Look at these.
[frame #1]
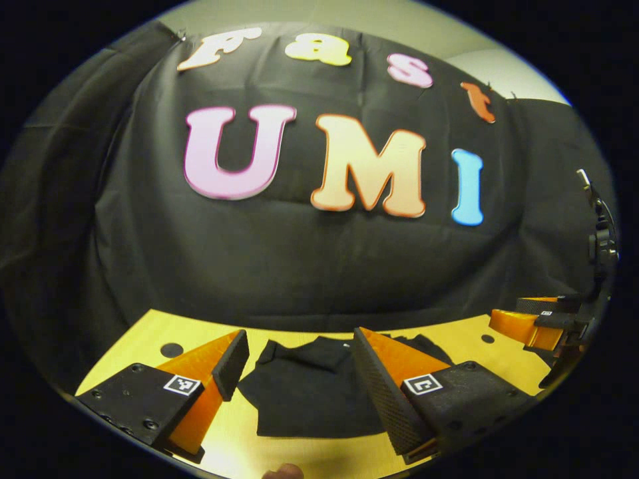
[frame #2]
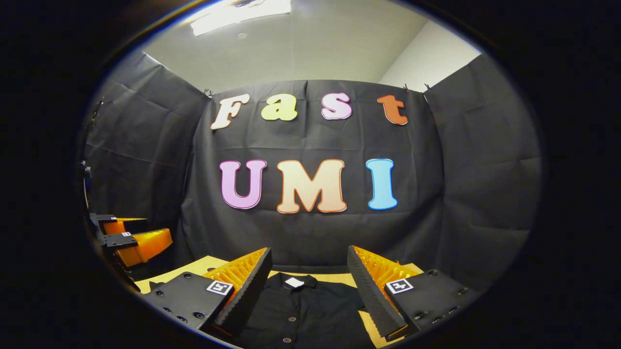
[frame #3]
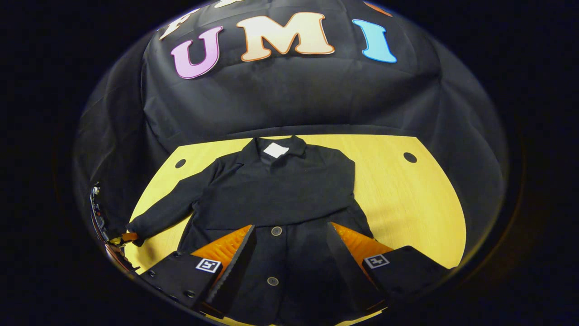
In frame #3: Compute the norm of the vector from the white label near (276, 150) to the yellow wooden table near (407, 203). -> 404 mm
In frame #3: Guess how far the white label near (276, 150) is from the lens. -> 448 mm
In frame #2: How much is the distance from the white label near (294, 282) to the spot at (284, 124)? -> 938 mm
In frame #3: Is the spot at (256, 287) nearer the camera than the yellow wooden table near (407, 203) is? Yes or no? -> yes
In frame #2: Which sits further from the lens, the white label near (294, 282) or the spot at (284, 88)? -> the spot at (284, 88)
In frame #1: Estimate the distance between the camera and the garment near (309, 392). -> 251 mm
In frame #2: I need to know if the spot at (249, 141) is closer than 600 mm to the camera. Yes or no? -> no
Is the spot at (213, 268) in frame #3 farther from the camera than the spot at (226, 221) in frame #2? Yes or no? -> no
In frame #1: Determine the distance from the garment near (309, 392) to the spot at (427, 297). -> 527 mm
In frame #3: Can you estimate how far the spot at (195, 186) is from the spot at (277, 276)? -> 342 mm
